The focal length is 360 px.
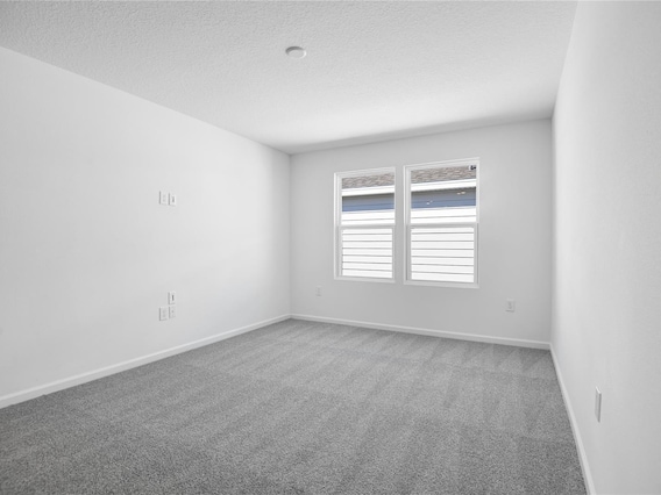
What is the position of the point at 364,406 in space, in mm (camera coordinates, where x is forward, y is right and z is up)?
(2445, 234, -1078)

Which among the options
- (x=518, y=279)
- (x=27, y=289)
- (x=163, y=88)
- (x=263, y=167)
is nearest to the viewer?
(x=27, y=289)

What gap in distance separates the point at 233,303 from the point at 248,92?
2367mm

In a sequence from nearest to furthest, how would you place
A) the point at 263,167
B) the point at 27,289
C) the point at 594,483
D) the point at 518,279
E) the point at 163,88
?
the point at 594,483 < the point at 27,289 < the point at 163,88 < the point at 518,279 < the point at 263,167

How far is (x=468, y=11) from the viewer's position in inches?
79.5

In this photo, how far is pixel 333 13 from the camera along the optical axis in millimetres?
2053

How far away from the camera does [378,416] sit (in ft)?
7.52

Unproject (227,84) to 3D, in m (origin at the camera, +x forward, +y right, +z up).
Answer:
(2.96, -0.84, 1.34)

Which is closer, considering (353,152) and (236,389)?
(236,389)

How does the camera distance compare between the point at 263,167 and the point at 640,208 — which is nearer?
the point at 640,208

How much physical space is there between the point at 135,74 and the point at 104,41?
1.50ft

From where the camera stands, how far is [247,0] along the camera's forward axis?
1.95 metres

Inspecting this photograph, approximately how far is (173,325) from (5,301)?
1.38m

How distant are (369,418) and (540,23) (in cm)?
262

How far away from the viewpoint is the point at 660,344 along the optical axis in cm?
88

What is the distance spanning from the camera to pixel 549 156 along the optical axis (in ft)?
12.1

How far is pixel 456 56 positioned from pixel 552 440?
8.13ft

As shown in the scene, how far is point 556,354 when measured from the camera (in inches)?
122

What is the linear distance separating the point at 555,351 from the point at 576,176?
1815mm

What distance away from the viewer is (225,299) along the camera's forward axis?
13.7 feet

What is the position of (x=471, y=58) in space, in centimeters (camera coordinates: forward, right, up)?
(252, 99, 133)

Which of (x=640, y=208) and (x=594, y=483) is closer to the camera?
(x=640, y=208)

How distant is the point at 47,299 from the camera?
104 inches
